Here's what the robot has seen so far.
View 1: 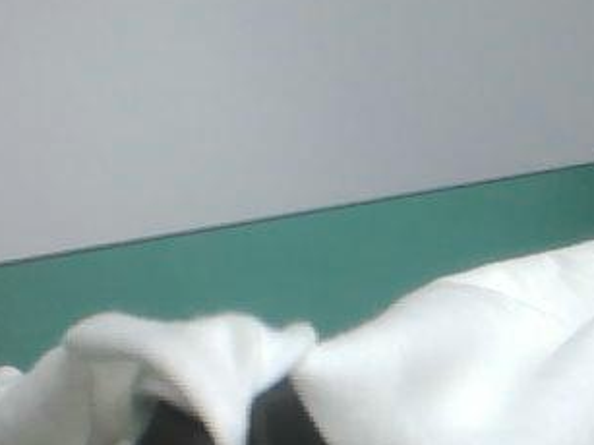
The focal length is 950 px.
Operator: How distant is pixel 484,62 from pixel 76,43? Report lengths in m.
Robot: My estimate is 0.79 m.
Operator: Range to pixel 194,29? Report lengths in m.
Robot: Maybe 1.77 m.
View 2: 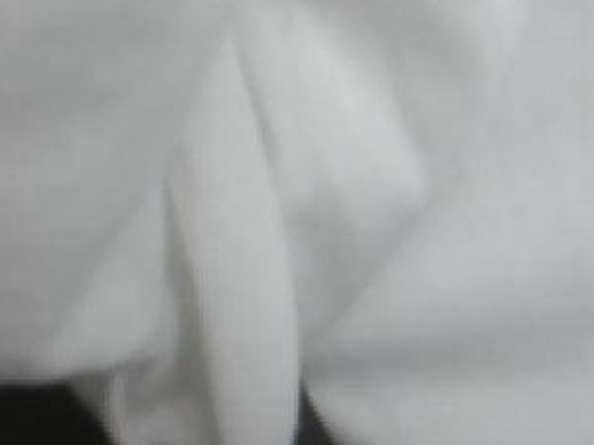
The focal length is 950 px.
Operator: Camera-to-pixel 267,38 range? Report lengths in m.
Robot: Roughly 0.09 m.
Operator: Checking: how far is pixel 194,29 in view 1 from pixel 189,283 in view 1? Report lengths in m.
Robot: ~1.29 m
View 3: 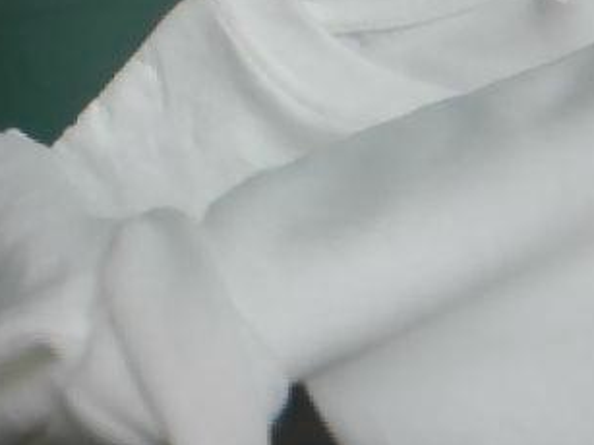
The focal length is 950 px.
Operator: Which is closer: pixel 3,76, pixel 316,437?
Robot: That would be pixel 316,437.
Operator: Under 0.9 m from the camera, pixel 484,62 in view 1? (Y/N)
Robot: N
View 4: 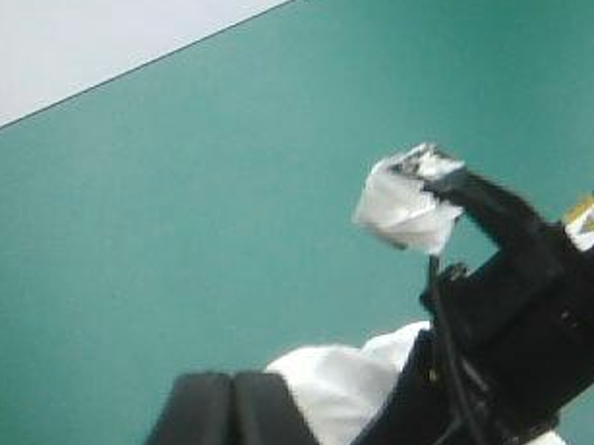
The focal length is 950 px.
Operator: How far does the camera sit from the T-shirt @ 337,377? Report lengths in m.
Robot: 0.56 m.
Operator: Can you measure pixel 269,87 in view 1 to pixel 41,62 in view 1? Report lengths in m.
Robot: Looks like 0.40 m.
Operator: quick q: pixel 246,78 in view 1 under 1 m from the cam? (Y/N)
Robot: N
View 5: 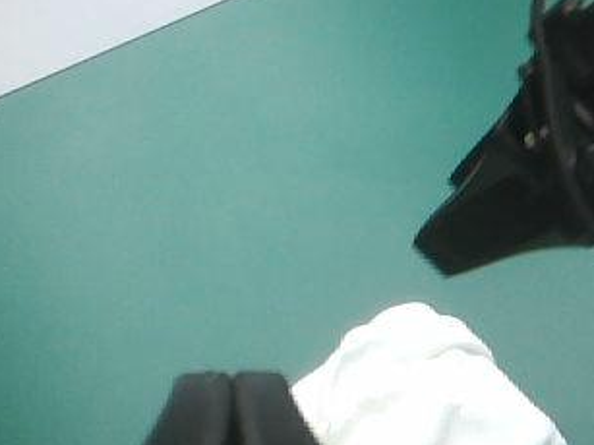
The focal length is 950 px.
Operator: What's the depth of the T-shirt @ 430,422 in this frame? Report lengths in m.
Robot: Roughly 0.52 m.
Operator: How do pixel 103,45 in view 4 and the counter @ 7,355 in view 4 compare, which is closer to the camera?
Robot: The counter @ 7,355 in view 4, by the look of it.
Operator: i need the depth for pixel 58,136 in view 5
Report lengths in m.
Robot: 0.67 m, roughly.
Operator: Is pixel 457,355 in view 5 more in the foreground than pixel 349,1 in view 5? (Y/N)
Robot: Y
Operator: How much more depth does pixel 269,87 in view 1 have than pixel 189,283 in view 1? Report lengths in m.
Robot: 1.16 m behind.
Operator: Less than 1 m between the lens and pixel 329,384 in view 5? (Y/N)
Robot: Y
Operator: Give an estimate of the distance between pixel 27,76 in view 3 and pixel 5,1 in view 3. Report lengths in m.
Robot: approx 0.03 m
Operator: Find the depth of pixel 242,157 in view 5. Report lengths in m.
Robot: Somewhere near 0.65 m.
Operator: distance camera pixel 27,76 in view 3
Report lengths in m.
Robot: I'd estimate 0.28 m.
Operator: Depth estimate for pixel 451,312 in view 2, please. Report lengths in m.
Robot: Maybe 0.10 m.
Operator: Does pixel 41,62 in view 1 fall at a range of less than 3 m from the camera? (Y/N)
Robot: Y
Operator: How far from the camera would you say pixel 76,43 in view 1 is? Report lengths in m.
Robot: It's 1.67 m away.
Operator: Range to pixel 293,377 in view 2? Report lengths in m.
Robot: Somewhere near 0.09 m.
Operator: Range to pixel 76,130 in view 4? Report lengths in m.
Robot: Around 0.69 m.
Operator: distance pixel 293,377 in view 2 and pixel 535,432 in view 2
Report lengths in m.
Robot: It's about 0.03 m.
